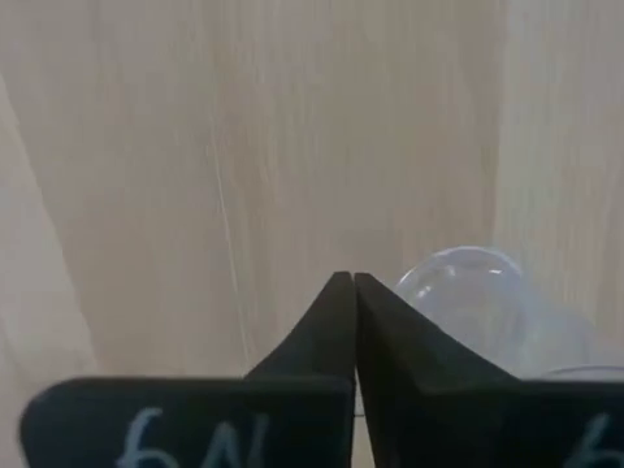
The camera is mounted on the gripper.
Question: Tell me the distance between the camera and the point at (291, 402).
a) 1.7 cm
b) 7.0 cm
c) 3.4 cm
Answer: c)

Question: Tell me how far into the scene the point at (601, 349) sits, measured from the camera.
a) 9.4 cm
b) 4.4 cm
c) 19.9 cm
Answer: c)

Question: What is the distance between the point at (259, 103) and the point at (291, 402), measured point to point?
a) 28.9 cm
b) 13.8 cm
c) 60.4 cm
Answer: b)

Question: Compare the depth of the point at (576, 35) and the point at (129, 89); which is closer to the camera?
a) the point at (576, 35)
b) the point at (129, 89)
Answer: a)

